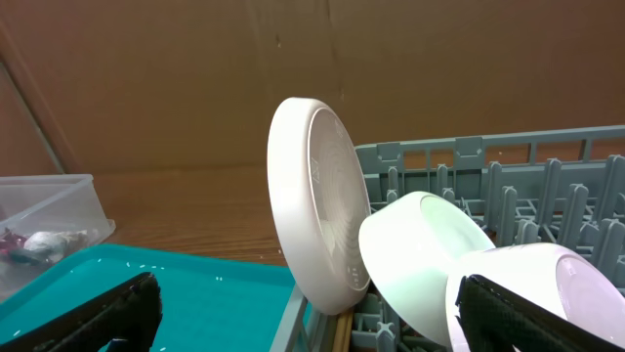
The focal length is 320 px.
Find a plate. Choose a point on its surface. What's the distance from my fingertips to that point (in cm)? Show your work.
Where the fingertips would meet: at (309, 290), depth ≈ 9.5 cm
Plate: at (312, 204), depth ≈ 19.6 cm
Forward = object depth - fingertip depth = 19.6 - 9.5 = 10.1 cm
Right of the fingertips ≈ 0.2 cm
Down from the fingertips ≈ -1.6 cm
Straight-line distance = √(forward² + right² + down²) = √(10.1² + 0.2² + (-1.6)²) = 10.2 cm
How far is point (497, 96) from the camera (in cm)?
52.4
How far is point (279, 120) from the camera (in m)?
0.223
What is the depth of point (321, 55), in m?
0.568
